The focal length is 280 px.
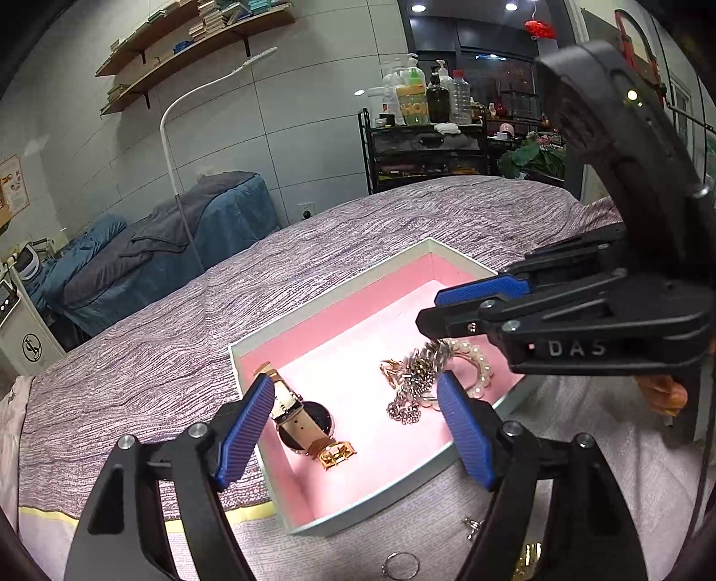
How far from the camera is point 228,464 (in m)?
0.06

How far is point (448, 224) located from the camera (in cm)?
33.9

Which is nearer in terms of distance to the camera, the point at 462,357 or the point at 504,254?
the point at 462,357

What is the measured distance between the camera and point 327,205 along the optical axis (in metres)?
1.37

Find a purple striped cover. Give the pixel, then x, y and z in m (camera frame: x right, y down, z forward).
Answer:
[157,322], at (-0.310, 0.031, 0.344)

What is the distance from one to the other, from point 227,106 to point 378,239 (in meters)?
1.31

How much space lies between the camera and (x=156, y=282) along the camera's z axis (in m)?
0.77

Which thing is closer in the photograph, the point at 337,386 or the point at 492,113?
the point at 337,386

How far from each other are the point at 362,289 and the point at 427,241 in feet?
0.25

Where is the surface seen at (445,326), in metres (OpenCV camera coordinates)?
(0.048, 0.013, 0.143)

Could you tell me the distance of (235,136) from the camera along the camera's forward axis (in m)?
1.11

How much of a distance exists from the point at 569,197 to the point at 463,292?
1.414ft

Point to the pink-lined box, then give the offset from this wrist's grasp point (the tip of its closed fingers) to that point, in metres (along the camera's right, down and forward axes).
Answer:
(331,291), offset (-0.020, -0.044, 0.090)

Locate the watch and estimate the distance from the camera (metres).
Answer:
[304,425], 0.146 metres

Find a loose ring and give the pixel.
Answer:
[401, 566]

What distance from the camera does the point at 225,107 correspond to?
1.00m

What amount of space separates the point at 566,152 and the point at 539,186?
4.401 feet

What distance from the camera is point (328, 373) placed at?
0.22 metres

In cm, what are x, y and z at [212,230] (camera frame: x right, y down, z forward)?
(-47.1, -23.5, 78.8)

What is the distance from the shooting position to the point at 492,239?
0.31m

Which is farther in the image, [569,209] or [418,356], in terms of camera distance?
[569,209]
